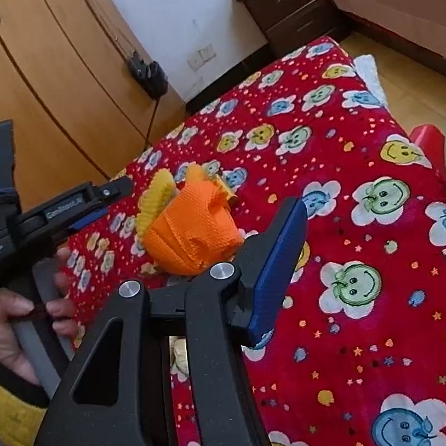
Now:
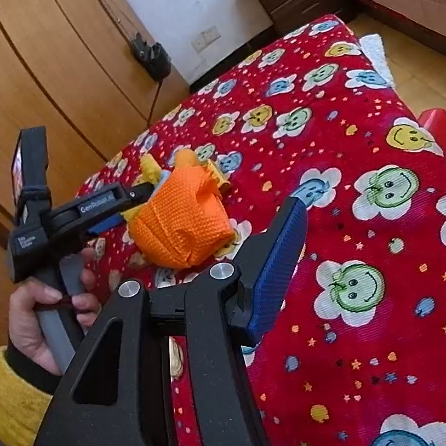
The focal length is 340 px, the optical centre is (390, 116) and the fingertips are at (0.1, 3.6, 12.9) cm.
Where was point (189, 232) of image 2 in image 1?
[202, 240]
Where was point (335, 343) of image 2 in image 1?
[339, 334]
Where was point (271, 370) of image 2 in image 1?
[281, 361]
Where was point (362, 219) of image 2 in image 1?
[360, 225]
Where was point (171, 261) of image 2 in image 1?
[184, 268]
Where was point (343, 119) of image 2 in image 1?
[341, 137]
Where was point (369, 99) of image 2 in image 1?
[364, 118]
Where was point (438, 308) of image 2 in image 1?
[428, 299]
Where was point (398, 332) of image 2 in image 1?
[394, 321]
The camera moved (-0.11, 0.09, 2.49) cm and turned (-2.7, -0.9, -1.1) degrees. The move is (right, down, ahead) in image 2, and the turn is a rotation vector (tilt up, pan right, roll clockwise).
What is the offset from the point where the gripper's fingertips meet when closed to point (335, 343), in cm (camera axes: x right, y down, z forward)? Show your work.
Same point in image 1: (339, 334)
Lens distortion: too large to triangulate
Depth by eye ~ 13.0 cm
Right of the camera ~ -2.5 cm
Down from the camera ~ 10.5 cm
Offset = (right, down, depth) - fingertips = (-2.5, 10.5, 13.0) - (0.1, 3.6, 12.9) = (-2.6, 6.9, 0.1) cm
Between the fingers? no
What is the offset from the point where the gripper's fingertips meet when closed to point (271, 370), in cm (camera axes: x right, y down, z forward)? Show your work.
Same point in image 1: (281, 361)
Lens distortion: too large to triangulate
Depth by eye ~ 12.7 cm
Right of the camera ~ -5.9 cm
Down from the camera ~ 12.7 cm
Offset = (right, down, depth) - fingertips = (-5.9, 12.7, 12.7) - (0.1, 3.6, 12.9) = (-6.0, 9.1, -0.2) cm
Between the fingers? no
